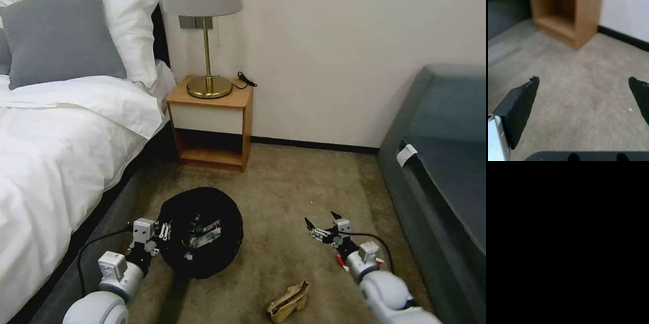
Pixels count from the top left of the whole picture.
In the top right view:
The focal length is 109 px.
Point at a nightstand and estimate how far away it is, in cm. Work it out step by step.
Position in the image: (568, 20)
Edges: (535, 25), (597, 25)
Size in the image = 597 - 535 = 62 px
Physical size ≈ 49.1 cm
Depth = focal length · physical size / size in the image = 109 · 49.1 / 62 = 86.3 cm
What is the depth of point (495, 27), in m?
0.76
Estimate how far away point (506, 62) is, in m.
0.60
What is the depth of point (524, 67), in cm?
58.8
